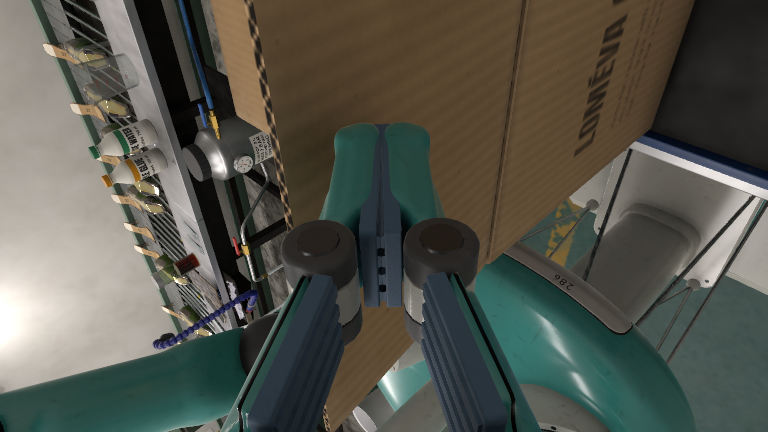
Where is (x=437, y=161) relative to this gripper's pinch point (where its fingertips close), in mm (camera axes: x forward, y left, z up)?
(76, -22, 15)

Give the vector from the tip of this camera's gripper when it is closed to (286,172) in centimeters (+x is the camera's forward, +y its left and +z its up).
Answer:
(0.8, 2.7, 0.5)

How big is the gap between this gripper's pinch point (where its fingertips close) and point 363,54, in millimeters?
42

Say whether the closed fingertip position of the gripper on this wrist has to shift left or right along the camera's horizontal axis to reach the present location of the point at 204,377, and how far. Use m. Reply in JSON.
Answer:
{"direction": "left", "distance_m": 0.206}

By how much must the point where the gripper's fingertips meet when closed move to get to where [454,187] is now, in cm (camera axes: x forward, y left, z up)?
(9.9, -3.2, 0.6)

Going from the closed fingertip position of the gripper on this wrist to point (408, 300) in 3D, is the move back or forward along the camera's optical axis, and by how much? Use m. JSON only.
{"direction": "back", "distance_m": 0.028}

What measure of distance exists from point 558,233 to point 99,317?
2.778m

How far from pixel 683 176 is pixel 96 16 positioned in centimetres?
172.6

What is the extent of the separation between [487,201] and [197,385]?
0.458 meters

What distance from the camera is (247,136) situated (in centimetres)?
159.3

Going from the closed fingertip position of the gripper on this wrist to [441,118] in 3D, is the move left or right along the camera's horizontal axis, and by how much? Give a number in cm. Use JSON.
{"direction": "right", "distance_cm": 2.2}

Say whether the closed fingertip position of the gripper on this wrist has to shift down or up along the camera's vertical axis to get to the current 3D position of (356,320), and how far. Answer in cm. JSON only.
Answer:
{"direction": "down", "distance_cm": 2.9}

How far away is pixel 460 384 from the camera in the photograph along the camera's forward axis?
8.1cm

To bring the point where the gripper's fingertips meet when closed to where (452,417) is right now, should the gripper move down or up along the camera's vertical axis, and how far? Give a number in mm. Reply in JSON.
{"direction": "down", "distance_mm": 42}

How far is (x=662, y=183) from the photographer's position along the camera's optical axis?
1.129 metres

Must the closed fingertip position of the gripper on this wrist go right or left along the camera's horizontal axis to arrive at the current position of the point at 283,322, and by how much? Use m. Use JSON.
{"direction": "left", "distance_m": 0.017}

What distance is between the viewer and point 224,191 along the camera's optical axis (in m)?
3.403

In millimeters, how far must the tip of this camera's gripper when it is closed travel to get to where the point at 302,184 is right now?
28

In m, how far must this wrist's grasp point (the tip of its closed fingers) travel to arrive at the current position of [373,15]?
0.051

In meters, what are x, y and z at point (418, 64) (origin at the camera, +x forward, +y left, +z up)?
(0.174, -0.012, 0.051)
